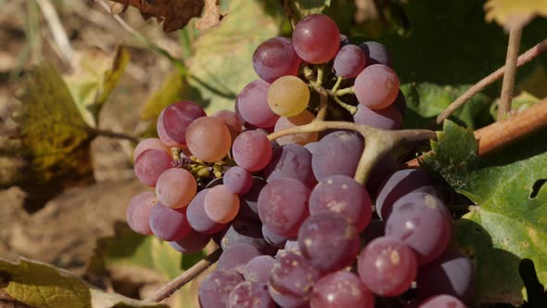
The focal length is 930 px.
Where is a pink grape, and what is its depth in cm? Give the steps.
Location: (387, 266)
Endpoints: (364, 248), (410, 286)
Span in pixels = √((410 − 364)² + (286 − 248)²) = 60 px
True span ≈ 1.3 cm
Distance = focal length × true span / span in pixels = 930 × 1.3 / 60 = 20.1 cm
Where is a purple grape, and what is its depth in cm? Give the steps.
Location: (421, 224)
Endpoints: (402, 197), (439, 254)
Span in pixels = √((439 − 402)² + (254 − 197)²) = 68 px
True span ≈ 1.6 cm
Distance = focal length × true span / span in pixels = 930 × 1.6 / 68 = 21.9 cm
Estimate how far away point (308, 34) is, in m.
0.250
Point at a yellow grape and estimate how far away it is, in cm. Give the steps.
Location: (288, 96)
Endpoints: (269, 105), (307, 86)
Span in pixels = √((307 − 269)² + (105 − 86)²) = 42 px
True span ≈ 1.1 cm
Distance = focal length × true span / span in pixels = 930 × 1.1 / 42 = 24.4 cm
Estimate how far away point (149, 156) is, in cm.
26.3
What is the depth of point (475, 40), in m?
0.332
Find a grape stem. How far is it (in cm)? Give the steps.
Location: (372, 141)
Endpoints: (268, 135), (435, 137)
Span in pixels = √((435 − 268)² + (137 − 135)²) = 167 px
True span ≈ 4.2 cm
Distance = focal length × true span / span in pixels = 930 × 4.2 / 167 = 23.4 cm
